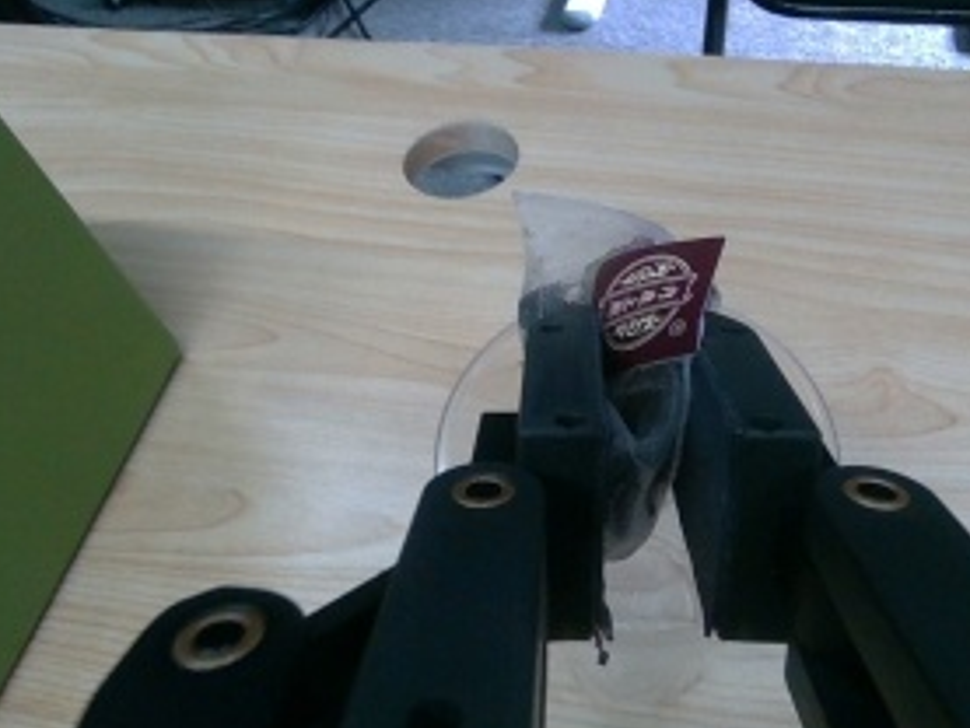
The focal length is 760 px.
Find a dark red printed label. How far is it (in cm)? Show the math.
Position in the image: (649, 295)
Opposite edges: (652, 245), (677, 354)
Apparent size = √((677 - 652)² + (354 - 245)²) = 112 px
Real size ≈ 1.4 cm
Distance = focal length × real size / apparent size = 760 × 1.4 / 112 = 9.5 cm
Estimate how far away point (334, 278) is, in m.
0.290
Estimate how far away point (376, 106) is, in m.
0.354
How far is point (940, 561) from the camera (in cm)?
6.3
